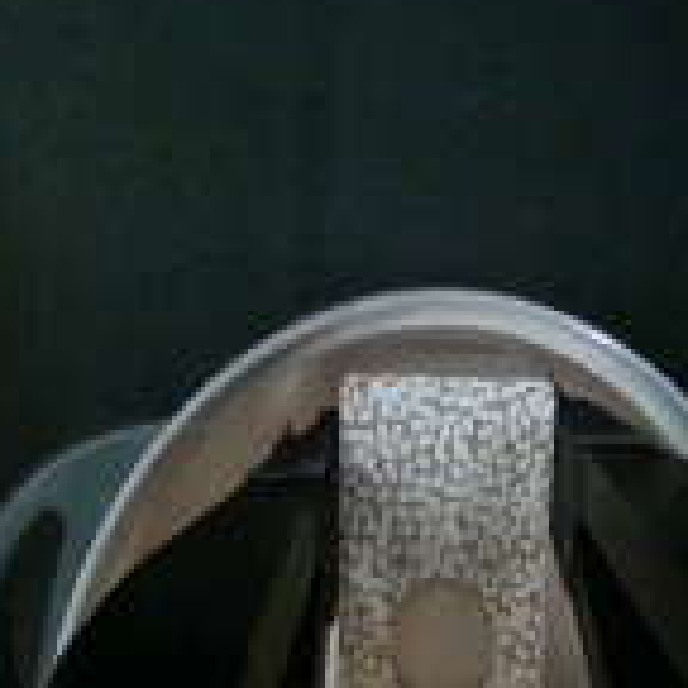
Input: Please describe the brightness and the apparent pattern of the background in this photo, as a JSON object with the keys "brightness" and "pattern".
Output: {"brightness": "dark", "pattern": "plain"}
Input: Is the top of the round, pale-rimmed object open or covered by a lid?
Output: Open, with no lid
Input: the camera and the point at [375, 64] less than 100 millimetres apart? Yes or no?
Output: no
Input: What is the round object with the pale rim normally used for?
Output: It is normally used for holding things.
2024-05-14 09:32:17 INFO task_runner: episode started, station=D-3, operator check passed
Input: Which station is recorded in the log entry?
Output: Station D-3
